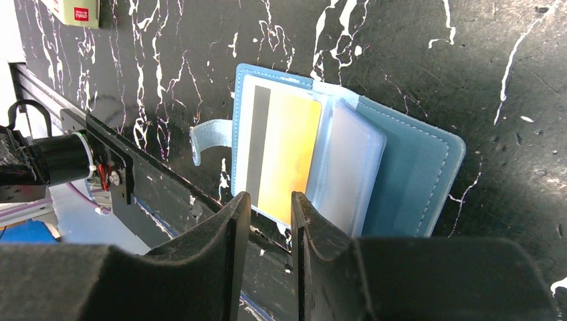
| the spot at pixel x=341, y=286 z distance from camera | 4.3cm |
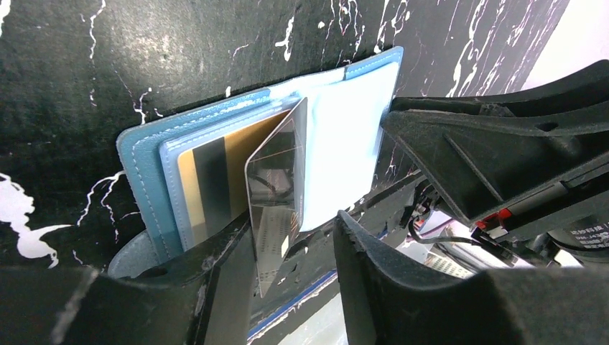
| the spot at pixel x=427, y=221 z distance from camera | 51.1cm |
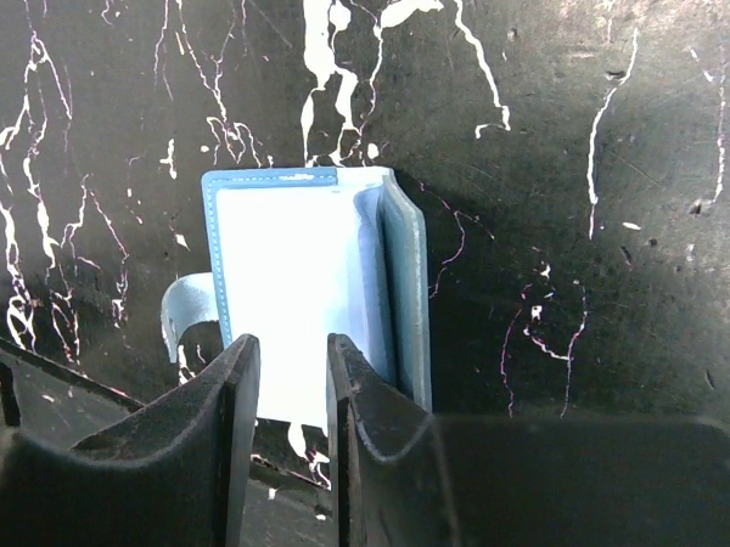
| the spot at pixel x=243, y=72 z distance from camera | 18.8cm |
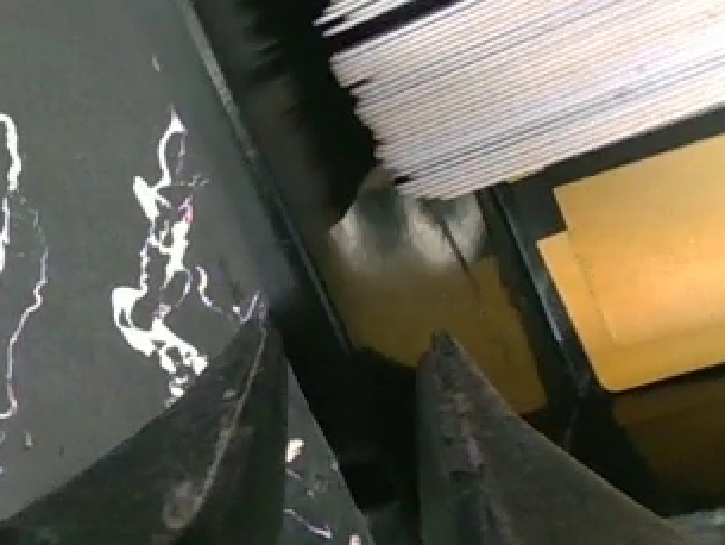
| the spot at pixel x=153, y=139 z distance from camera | 22.7cm |
